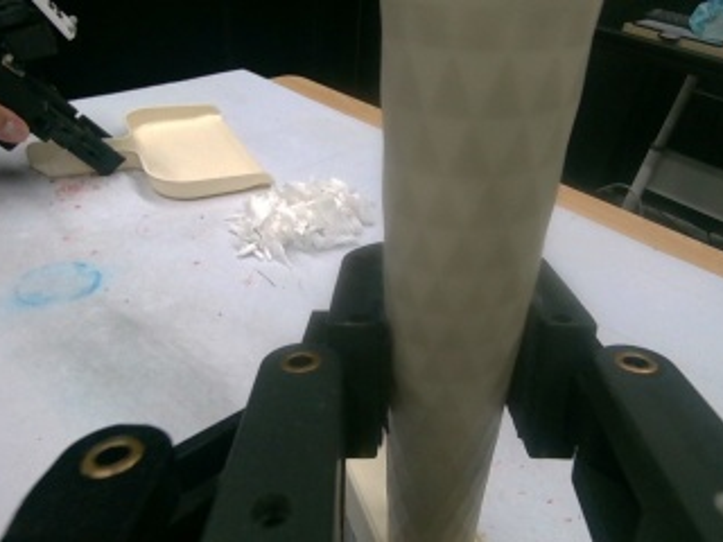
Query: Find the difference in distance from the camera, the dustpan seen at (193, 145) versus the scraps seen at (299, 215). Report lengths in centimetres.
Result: Around 9.2 cm
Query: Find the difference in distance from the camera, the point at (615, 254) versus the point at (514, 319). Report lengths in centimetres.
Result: Around 35.7 cm
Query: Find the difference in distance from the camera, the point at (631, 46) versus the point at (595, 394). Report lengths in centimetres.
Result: Around 94.5 cm
